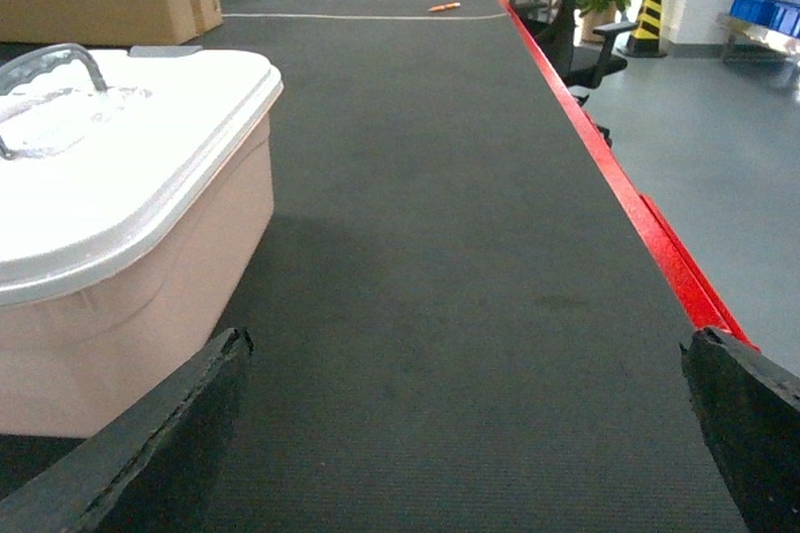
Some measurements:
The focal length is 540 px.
Relative to my fingertips, how far to the side is the box at (x=123, y=290)? [mm] No need to be exact.
left by 153

What advance is still needed to bring the fingertips level with the box at (x=123, y=290)? [mm] No need to be exact.
134

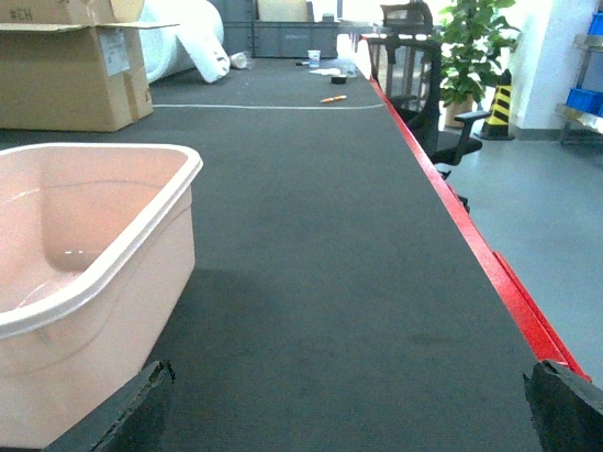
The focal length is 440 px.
Relative to my fingertips, how far to the side is the box at (x=70, y=286)? [mm] No need to be exact.
left by 145

What advance is still needed to bring the fingertips level with the box at (x=70, y=286)? [mm] No need to be exact.
136

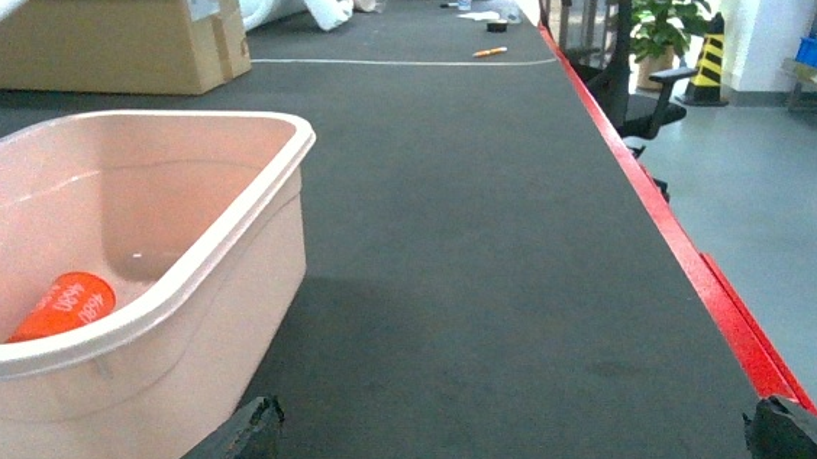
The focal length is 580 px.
Relative to my fingertips, how far to the side is the capacitor? [mm] No need to be exact.
left by 300

What advance is still needed to bring the fingertips level with the capacitor? [mm] No need to be exact.
279

